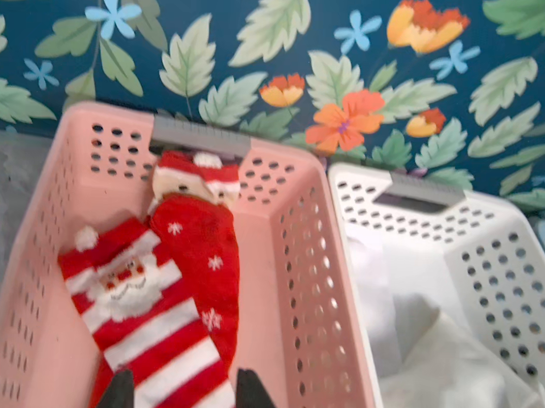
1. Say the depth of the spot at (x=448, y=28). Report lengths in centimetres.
30.6 cm
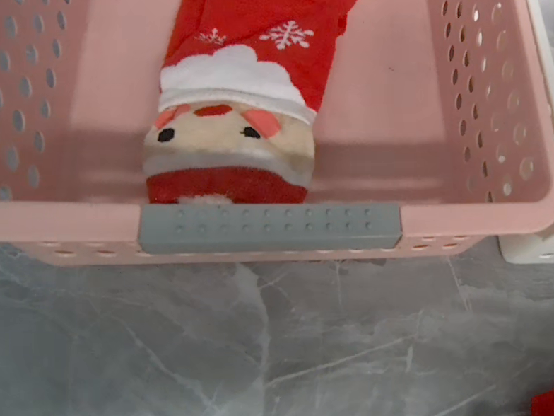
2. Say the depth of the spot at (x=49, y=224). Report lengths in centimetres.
15.3 cm
